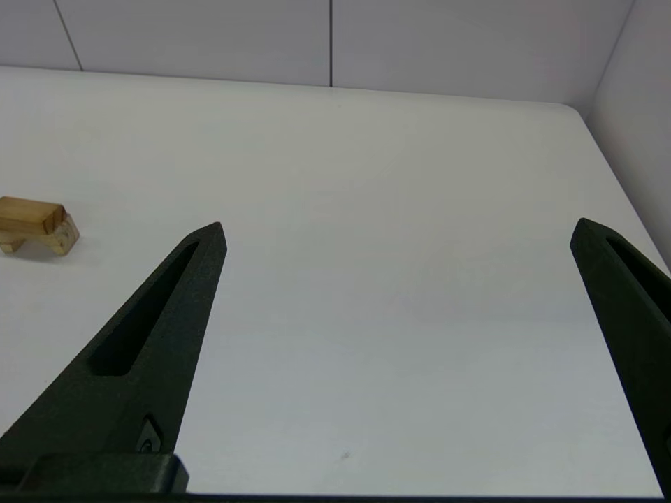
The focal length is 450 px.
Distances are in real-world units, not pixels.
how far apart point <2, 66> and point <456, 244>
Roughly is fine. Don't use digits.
Seventy-seven centimetres
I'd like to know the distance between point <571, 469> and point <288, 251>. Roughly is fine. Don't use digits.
Thirty centimetres
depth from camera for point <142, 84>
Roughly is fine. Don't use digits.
Seventy-two centimetres
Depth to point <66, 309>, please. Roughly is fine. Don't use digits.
Forty centimetres
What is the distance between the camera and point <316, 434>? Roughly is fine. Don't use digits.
Thirty-two centimetres
